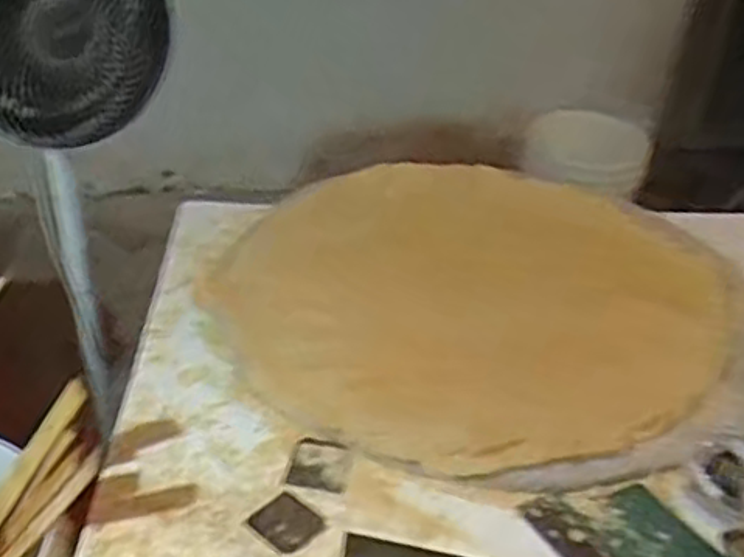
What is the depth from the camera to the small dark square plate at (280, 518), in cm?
84.9
